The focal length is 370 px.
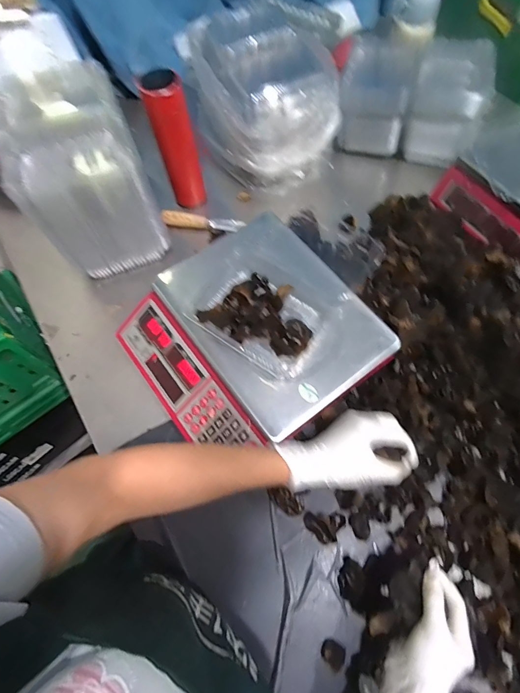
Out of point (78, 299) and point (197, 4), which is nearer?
point (78, 299)

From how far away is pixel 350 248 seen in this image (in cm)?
65.6

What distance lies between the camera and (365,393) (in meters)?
0.55

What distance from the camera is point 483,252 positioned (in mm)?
570

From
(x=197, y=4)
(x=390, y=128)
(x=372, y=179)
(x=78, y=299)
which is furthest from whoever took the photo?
(x=197, y=4)

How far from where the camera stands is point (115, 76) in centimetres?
82.5

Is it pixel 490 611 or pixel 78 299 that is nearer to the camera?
pixel 490 611

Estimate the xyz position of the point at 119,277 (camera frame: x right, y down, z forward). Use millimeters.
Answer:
(-254, -125, 688)

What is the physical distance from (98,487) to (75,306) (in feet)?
1.30

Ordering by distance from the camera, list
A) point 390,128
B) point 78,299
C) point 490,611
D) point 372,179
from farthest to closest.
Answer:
1. point 372,179
2. point 390,128
3. point 78,299
4. point 490,611

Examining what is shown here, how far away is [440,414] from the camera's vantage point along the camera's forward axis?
0.52 meters

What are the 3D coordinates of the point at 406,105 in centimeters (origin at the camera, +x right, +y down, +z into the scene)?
(27.4, -44.9, 67.5)

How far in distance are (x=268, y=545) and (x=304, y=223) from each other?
475 mm

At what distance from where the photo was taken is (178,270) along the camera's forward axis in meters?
0.54

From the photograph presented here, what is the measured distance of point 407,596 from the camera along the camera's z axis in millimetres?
385

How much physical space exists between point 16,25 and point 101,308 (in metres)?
0.64

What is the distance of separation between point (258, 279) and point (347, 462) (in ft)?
0.89

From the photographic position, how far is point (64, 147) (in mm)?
582

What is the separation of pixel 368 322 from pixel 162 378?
30.5 centimetres

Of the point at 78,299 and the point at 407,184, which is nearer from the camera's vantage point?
the point at 78,299

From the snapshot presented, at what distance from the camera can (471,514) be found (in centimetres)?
47.0

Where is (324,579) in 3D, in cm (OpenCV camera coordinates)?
(8.2, 29.2, 45.9)

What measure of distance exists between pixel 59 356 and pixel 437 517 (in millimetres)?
614
